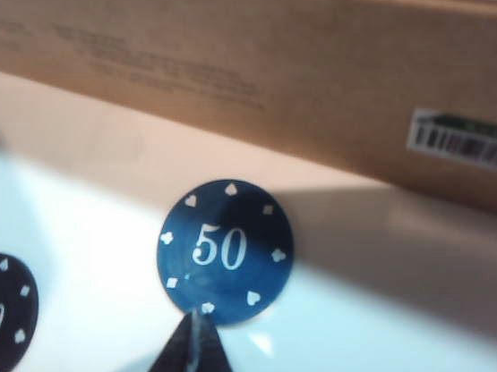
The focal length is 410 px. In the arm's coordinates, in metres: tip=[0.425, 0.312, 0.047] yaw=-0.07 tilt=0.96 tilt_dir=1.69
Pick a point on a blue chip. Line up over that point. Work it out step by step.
Blue chip: at (225, 251)
Where the gripper would land: (215, 316)
Gap right in the image ≈ 0.002 m
Gap up in the image ≈ 0.016 m
Image right, in the arm's axes = (cos(yaw), sin(yaw)) = (cos(-0.07), sin(-0.07)) = (0.998, -0.070)
Image up, in the arm's axes = (-sin(yaw), cos(yaw)) = (0.070, 0.998)
Move = gap right * image right + gap up * image up = 0.002 * (0.998, -0.070) + 0.016 * (0.070, 0.998) = (0.003, 0.016) m
Target = tip + move = (0.425, 0.312) + (0.003, 0.016) = (0.428, 0.328) m
Distance to move = sqrt(0.003^2 + 0.016^2) = 0.016 m
Lined up to begin with (within 0.02 m)? 0.016 < 0.02, so yes
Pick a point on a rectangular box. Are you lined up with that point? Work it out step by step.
Rectangular box: at (240, 50)
Where the gripper would land: (215, 316)
Gap right in the image ≈ 0.019 m
Gap up in the image ≈ 0.044 m
Image right, in the arm's axes = (cos(yaw), sin(yaw)) = (cos(-0.07), sin(-0.07)) = (0.998, -0.070)
Image up, in the arm's axes = (-sin(yaw), cos(yaw)) = (0.070, 0.998)
Move = gap right * image right + gap up * image up = 0.019 * (0.998, -0.070) + 0.044 * (0.070, 0.998) = (0.022, 0.043) m
Target = tip + move = (0.425, 0.312) + (0.022, 0.043) = (0.447, 0.355) m
Distance to move = sqrt(0.022^2 + 0.043^2) = 0.048 m
Lined up (within 0.02 m)? 0.048 >= 0.02, so no
